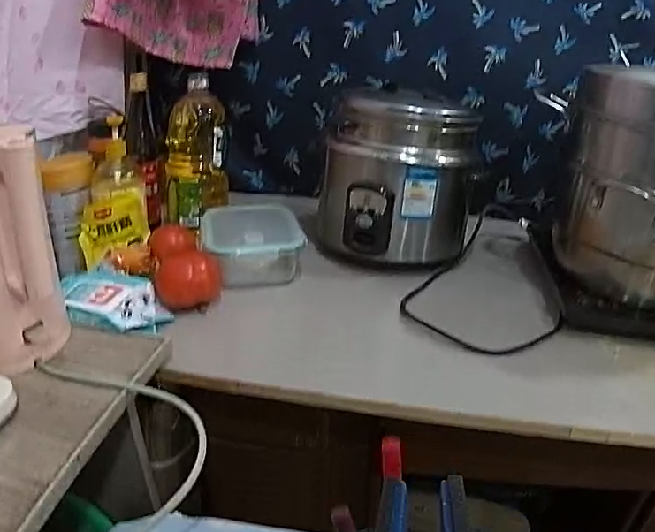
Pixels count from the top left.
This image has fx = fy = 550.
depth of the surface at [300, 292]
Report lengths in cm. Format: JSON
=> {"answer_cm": 76.6}
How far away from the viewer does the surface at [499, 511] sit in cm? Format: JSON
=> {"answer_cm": 91.6}
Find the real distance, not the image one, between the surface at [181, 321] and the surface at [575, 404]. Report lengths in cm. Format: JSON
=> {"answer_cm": 48.9}
